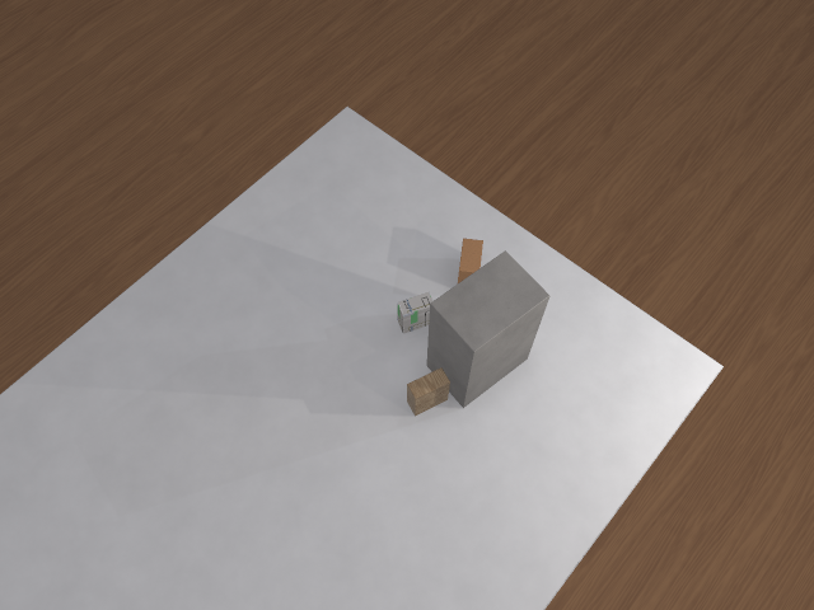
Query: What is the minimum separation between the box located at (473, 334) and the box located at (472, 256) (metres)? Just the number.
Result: 0.052
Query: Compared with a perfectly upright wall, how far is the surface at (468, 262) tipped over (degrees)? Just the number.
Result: 90
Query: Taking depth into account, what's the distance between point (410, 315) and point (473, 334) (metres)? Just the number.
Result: 0.203
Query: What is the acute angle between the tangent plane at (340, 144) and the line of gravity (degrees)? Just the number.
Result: 90
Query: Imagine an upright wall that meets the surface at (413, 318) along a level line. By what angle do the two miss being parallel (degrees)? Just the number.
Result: 1
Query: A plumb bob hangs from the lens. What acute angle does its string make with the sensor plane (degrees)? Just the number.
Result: 62
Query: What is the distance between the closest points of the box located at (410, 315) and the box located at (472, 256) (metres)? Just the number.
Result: 0.060
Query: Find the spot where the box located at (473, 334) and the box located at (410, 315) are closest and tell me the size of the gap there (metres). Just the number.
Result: 0.050
